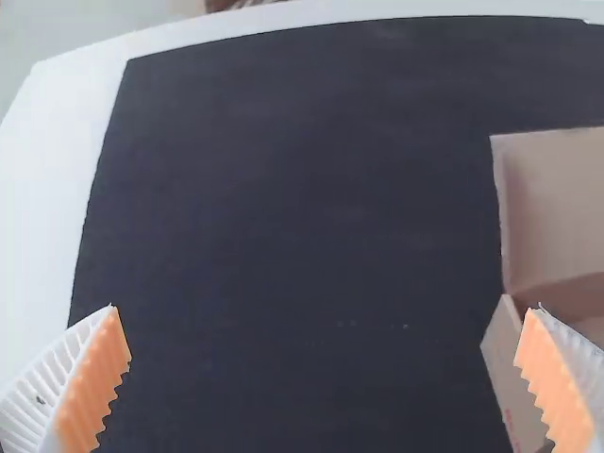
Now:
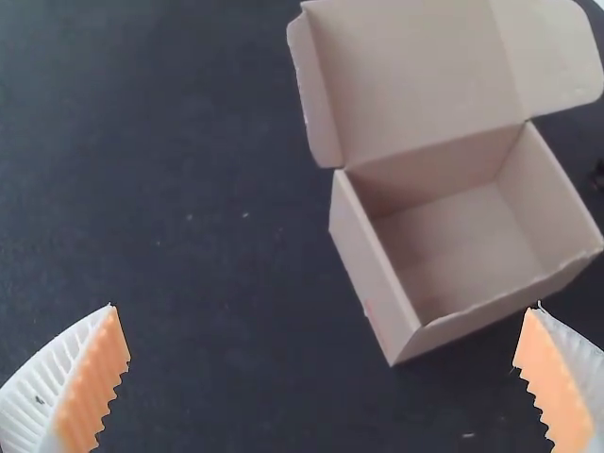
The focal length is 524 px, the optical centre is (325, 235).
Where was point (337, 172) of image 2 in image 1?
[503, 296]
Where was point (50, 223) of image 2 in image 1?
[203, 303]
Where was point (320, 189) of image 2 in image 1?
[473, 307]
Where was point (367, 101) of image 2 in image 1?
[535, 233]
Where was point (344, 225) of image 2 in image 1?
[500, 342]
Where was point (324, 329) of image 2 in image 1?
[466, 433]
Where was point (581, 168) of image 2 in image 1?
out of view
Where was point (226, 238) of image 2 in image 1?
[385, 344]
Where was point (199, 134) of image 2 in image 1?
[362, 241]
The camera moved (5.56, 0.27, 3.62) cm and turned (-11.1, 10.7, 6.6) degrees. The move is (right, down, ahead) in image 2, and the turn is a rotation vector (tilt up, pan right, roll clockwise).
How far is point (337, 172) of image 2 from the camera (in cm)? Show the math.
Same point in image 1: (503, 296)
Lens distortion: too large to triangulate
Estimated depth: about 35.6 cm
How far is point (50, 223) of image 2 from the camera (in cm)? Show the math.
Same point in image 1: (203, 303)
Lens distortion: too large to triangulate
Estimated depth: about 42.6 cm
